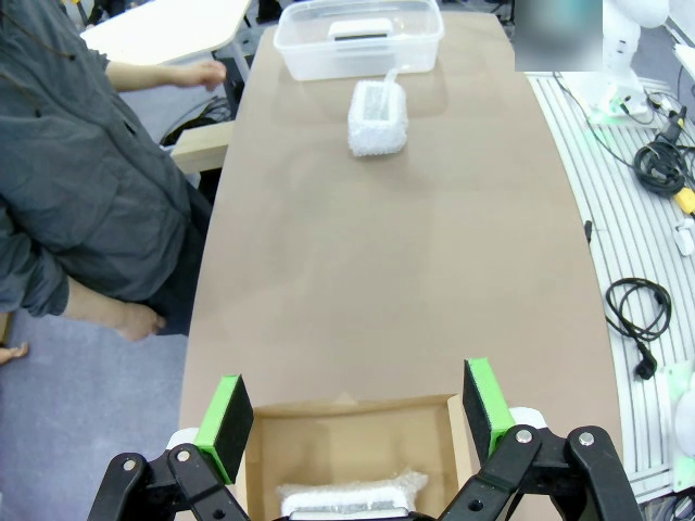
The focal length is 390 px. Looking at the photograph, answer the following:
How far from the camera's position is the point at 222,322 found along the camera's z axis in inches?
21.42

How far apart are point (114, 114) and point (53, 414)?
5.612ft

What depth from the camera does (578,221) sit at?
545 millimetres

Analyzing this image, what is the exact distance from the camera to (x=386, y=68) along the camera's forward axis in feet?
2.354

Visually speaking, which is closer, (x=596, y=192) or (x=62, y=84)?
(x=62, y=84)

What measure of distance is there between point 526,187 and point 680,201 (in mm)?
470

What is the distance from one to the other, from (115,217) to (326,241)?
1.148 ft

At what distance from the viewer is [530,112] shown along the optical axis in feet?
2.143

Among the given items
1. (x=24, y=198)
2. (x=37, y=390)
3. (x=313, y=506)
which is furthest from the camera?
(x=37, y=390)

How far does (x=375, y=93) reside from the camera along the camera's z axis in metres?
0.632

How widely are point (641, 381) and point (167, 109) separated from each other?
2.666 meters

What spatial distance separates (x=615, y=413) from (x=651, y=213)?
0.506 meters

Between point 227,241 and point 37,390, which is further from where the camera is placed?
point 37,390

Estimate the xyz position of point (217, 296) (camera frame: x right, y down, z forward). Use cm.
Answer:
(-19.8, 4.5, 56.3)

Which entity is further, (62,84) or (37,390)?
(37,390)

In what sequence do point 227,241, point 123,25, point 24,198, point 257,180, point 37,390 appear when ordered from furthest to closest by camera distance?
point 37,390
point 123,25
point 257,180
point 227,241
point 24,198

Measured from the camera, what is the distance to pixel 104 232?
55.3 cm

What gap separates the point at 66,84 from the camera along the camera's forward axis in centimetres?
44.8

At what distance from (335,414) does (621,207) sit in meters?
0.704

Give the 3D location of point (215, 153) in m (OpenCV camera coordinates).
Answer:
(-0.612, -0.512, 1.668)

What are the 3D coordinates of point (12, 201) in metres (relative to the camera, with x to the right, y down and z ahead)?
(-0.490, -0.095, 0.414)

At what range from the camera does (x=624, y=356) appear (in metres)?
0.565

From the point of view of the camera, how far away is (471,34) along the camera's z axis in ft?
2.565
